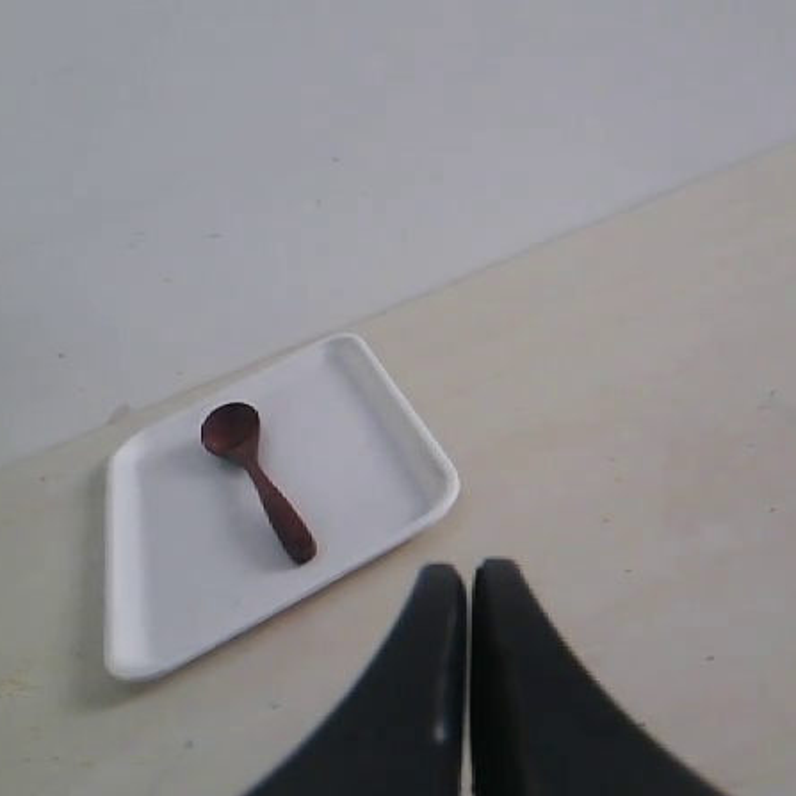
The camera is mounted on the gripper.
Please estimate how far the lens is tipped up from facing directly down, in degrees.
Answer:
61
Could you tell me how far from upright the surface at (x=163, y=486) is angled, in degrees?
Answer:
90
